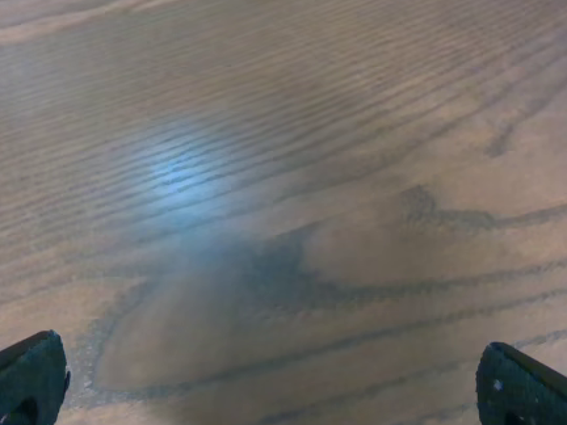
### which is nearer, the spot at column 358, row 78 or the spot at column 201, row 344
spot at column 201, row 344

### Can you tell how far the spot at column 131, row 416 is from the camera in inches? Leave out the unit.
6.5

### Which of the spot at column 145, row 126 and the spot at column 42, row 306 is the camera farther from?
spot at column 145, row 126

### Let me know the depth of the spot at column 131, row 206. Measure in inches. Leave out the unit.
8.1

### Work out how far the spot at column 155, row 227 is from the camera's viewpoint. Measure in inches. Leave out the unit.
7.9

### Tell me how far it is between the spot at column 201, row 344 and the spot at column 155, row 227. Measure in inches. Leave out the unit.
2.4

